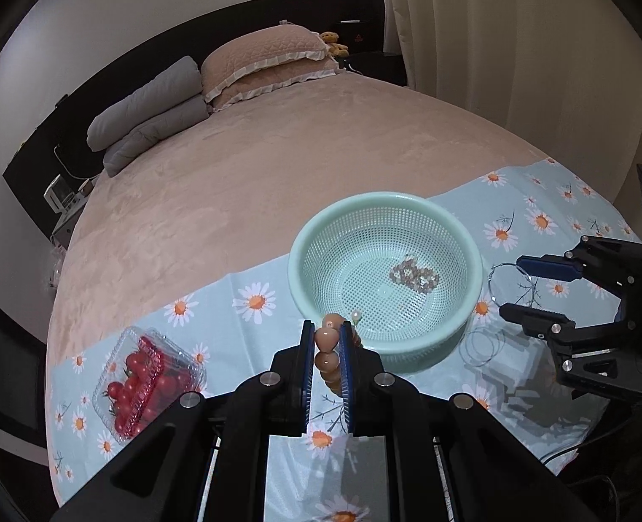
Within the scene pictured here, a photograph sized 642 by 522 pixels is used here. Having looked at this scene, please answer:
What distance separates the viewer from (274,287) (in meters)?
0.347

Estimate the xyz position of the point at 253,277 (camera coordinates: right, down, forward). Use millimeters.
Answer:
(-95, 24, 358)

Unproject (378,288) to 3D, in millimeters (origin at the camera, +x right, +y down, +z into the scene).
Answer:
(73, 34, 324)

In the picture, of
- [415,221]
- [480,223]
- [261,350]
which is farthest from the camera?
[480,223]

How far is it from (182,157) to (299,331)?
74.8cm

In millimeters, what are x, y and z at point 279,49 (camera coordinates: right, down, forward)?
(-205, -1017, 933)

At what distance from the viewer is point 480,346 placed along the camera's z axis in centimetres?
25.6

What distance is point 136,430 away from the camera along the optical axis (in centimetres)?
20.1

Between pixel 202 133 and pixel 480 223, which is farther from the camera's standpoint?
pixel 202 133

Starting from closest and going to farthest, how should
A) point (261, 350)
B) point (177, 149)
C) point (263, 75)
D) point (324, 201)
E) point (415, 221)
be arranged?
1. point (261, 350)
2. point (415, 221)
3. point (324, 201)
4. point (177, 149)
5. point (263, 75)

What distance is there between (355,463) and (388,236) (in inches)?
11.45

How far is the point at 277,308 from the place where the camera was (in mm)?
328

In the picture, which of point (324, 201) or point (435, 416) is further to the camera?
point (324, 201)

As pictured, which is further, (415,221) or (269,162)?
(269,162)

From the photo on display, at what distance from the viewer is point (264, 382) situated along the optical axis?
0.077 meters

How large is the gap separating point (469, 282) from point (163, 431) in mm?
263

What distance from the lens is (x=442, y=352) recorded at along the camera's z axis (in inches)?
10.39

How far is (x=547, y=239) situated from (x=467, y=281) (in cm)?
24.0

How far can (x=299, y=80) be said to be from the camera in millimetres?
1071

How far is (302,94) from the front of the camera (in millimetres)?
917

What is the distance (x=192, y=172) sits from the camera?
630 millimetres

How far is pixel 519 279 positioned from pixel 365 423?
1.155ft

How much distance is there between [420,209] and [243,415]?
306 mm
